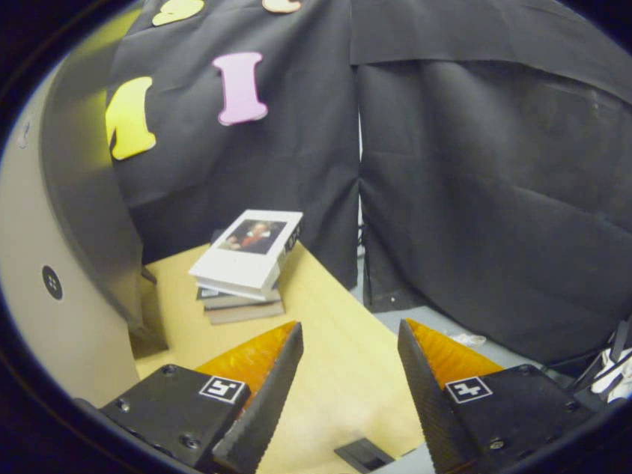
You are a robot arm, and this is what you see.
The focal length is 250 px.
Could you check which is nearer to the camera, the spot at pixel (220, 257) or the spot at pixel (374, 340)? Reply in plain English.
=> The spot at pixel (374, 340) is nearer.
From the camera, how far is the spot at pixel (290, 180), in cm? Reply in plain English.
=> It's 89.7cm away.
i need the depth for the spot at pixel (532, 228)
Measure in cm. Reply in plain English.
=> Its depth is about 54.2cm.
